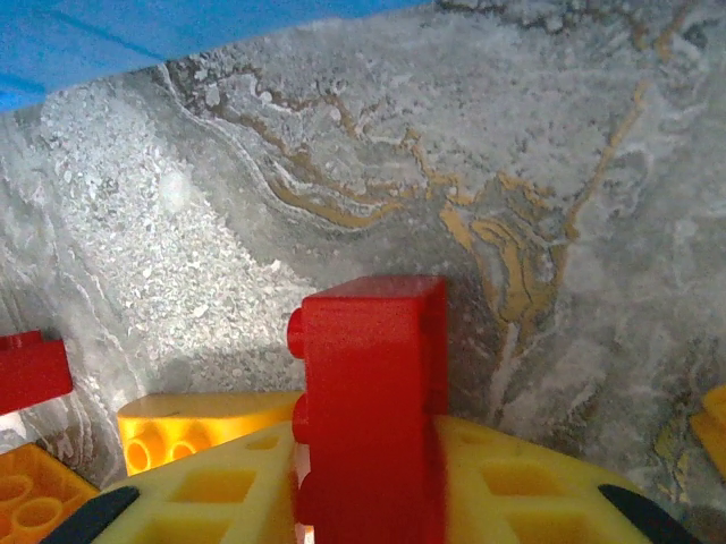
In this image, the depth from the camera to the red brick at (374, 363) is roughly 73 mm.
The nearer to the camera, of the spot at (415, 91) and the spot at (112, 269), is the spot at (415, 91).
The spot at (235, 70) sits 112 mm from the camera.
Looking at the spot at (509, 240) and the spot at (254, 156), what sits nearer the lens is the spot at (509, 240).
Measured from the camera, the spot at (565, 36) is 81 mm away.
